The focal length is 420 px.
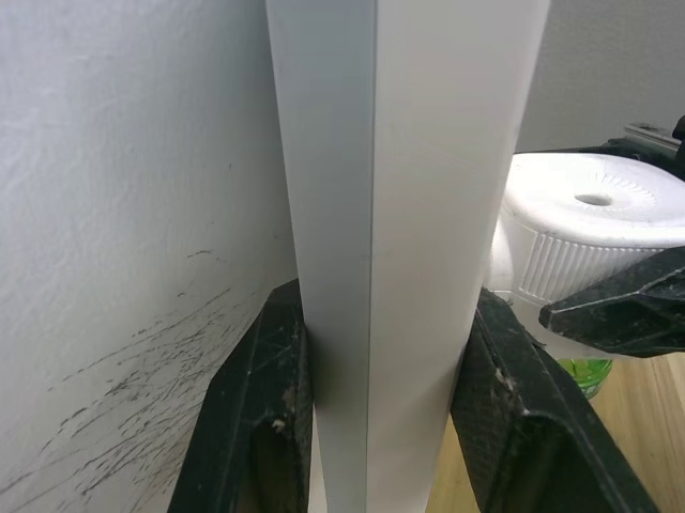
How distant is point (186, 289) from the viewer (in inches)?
3.55

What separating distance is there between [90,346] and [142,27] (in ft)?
0.185

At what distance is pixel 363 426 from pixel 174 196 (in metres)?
0.056

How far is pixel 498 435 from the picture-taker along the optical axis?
61mm

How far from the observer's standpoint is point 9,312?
0.209 ft

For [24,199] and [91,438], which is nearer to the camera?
[24,199]

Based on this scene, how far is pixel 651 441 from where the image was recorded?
374 mm

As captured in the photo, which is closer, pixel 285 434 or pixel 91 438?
pixel 285 434

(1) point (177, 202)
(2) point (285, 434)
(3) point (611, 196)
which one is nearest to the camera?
(2) point (285, 434)

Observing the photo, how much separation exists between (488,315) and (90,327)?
2.81 inches

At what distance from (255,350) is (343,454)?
3.8cm

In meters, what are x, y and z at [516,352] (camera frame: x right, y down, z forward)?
(0.027, 0.015, 0.064)

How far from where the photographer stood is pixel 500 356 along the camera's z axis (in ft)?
0.208

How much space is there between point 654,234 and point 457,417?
6.1 centimetres

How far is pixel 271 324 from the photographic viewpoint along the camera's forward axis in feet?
0.236

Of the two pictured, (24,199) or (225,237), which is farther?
(225,237)

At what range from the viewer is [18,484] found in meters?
0.074

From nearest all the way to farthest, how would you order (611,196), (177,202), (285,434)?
(285,434) < (177,202) < (611,196)

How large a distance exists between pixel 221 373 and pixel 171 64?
52 mm

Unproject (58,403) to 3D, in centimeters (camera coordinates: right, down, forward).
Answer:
(-5.2, 2.7, 7.6)

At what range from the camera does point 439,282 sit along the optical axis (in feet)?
0.199

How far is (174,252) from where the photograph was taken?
8.4 cm

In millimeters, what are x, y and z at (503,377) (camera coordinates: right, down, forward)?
(23, 18, 60)
